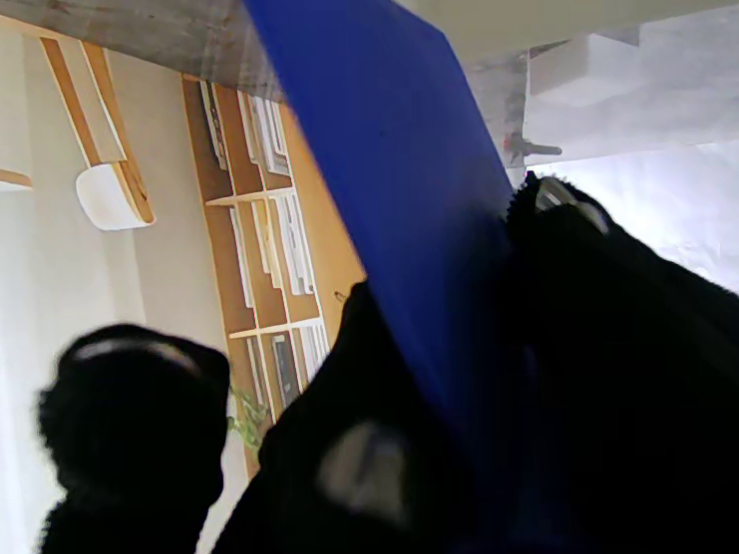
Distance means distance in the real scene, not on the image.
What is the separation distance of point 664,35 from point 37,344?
46.4 cm

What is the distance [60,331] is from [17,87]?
0.539ft

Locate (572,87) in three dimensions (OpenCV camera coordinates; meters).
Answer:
(0.169, -0.157, 0.457)

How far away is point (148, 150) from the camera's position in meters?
0.422

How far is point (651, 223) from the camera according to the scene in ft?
5.011

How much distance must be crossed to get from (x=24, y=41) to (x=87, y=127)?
65 mm

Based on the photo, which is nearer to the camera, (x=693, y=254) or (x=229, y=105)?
(x=229, y=105)

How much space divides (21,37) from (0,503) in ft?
0.977

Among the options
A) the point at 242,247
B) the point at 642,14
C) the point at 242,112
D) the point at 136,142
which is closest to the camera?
the point at 642,14

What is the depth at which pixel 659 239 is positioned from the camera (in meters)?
1.515

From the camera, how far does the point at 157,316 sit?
0.390 meters

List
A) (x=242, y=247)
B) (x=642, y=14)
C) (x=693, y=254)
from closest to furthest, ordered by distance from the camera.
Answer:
(x=642, y=14) → (x=242, y=247) → (x=693, y=254)

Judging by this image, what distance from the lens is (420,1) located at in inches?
12.43

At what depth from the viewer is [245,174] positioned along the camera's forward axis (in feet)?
1.605

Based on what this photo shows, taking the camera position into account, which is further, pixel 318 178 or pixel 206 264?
pixel 318 178

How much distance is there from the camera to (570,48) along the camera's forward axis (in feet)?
1.336

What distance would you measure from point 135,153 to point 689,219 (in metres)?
1.507

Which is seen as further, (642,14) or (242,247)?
(242,247)

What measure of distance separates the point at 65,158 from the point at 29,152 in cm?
2.2

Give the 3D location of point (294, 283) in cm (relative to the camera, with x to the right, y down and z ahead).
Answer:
(-6.9, 0.6, 50.0)

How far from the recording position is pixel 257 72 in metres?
0.463

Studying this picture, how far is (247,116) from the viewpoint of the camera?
20.13 inches

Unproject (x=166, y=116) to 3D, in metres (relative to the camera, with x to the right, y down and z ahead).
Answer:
(-0.164, -0.130, 0.441)
